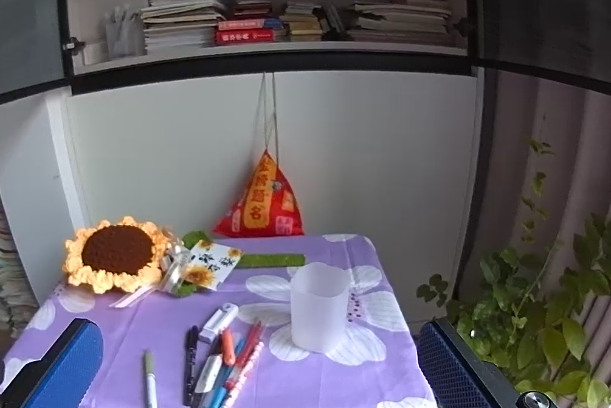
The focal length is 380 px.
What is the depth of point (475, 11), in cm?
72.3
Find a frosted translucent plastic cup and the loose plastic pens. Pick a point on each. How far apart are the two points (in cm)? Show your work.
Frosted translucent plastic cup: at (318, 307), depth ≈ 42.9 cm
Loose plastic pens: at (224, 371), depth ≈ 42.8 cm
Offset in the image plane ≈ 13.9 cm
Depth offset = 42.9 - 42.8 = 0.1 cm
Total distance = √(offset in the image plane² + depth offset²) = √(13.9² + 0.1²) = 13.9 cm
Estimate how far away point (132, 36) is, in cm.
81.8
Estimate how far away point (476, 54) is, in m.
0.77
